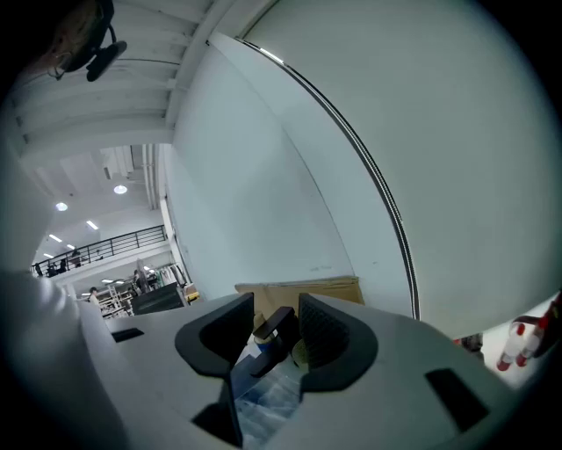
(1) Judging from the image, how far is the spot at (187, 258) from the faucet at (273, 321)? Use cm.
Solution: 203.4 centimetres
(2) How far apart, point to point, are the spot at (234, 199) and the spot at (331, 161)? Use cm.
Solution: 39.6 centimetres
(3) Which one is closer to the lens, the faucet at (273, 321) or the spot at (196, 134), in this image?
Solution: the faucet at (273, 321)
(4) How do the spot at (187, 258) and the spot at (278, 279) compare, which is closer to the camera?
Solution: the spot at (278, 279)
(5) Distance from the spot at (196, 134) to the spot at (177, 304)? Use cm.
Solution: 139.5 centimetres
